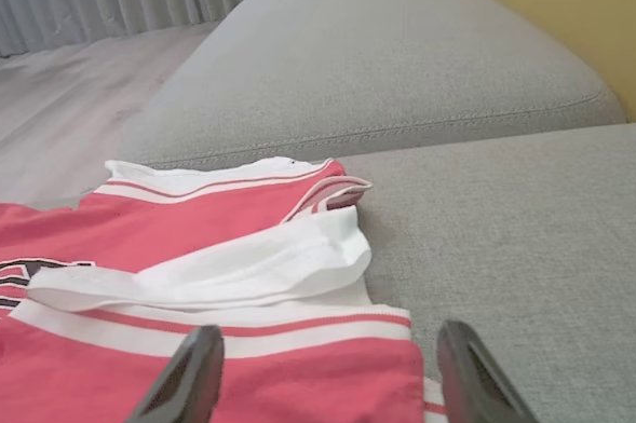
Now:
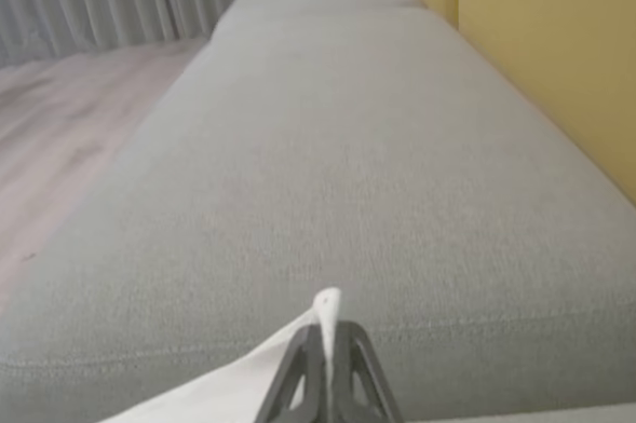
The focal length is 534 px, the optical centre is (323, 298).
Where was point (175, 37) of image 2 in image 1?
[200, 20]
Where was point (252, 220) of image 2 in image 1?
[301, 74]
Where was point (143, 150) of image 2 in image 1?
[206, 55]
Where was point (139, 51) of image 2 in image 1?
[167, 33]
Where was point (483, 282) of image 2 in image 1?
[468, 93]
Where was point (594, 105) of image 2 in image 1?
[561, 3]
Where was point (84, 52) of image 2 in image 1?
[114, 36]
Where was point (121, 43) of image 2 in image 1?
[149, 27]
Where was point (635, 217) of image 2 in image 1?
[582, 63]
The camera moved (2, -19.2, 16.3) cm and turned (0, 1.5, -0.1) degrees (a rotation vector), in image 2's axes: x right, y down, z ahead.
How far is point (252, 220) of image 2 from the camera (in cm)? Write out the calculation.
Match in image 1: (301, 74)
Lens distortion: small
Without the rotation = (301, 74) rotated by (0, -1.5, 0.1) degrees = (287, 74)
Disparity in y = 74 − 220 = -146 px
Pixels from centre = 74 − 298 = -224 px
Depth = (focal length × move down − pixels from centre × move ahead) ÷ disparity = (534 × (-19.2) − (-224) × 16.3) ÷ (-146) = (-10252.8 − (-3651.2)) ÷ (-146) = -6601.6 ÷ (-146) = 45.2 cm
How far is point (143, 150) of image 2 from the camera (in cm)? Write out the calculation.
Match in image 1: (206, 55)
Lens distortion: small
Without the rotation = (206, 55) rotated by (0, -1.5, 0.1) degrees = (192, 53)
Disparity in y = 53 − 150 = -97 px
Pixels from centre = 53 − 298 = -245 px
Depth = (focal length × move down − pixels from centre × move ahead) ÷ disparity = (534 × (-19.2) − (-245) × 16.3) ÷ (-97) = (-10252.8 − (-3993.5)) ÷ (-97) = -6259.3 ÷ (-97) = 64.5 cm
